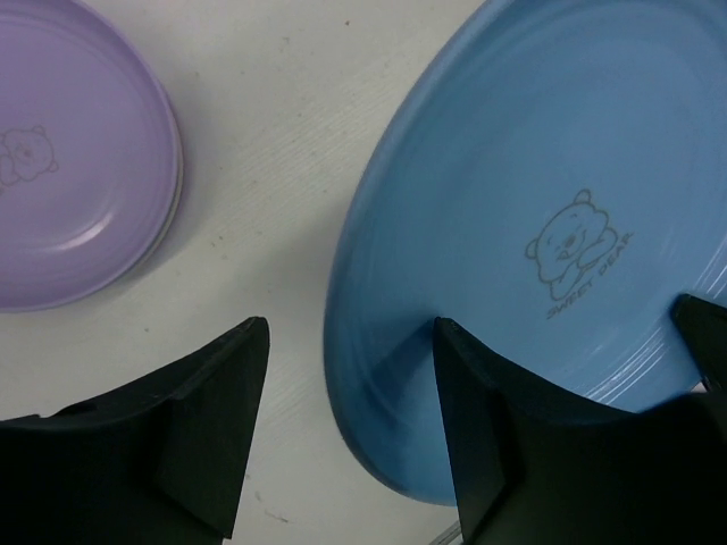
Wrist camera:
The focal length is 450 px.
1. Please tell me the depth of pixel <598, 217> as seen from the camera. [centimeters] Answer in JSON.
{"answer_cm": 16.7}
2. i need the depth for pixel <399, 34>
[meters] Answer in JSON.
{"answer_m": 0.363}
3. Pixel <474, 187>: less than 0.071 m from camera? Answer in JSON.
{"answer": false}
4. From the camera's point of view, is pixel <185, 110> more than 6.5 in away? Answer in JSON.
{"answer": true}
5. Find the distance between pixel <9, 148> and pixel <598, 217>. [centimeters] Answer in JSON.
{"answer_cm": 35.3}
